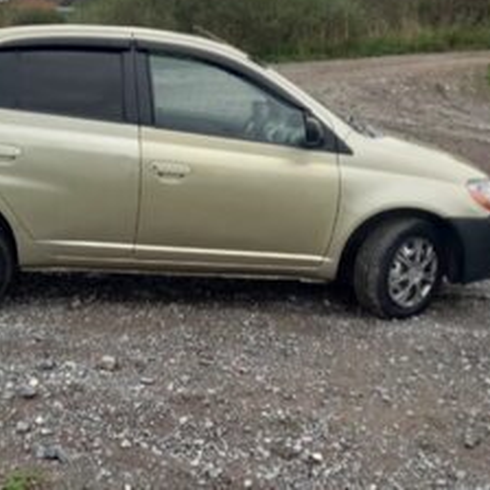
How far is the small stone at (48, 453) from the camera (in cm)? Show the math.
Endpoints: (35, 451), (66, 455)
Real span: about 10.5 cm
Span in the image = sqrt((66 - 35)^2 + (455 - 451)^2) = 31 px
Focal length: about 790 px
Depth = focal length * real span / span in the image = 790 * 10.5 / 31 = 267.6 cm
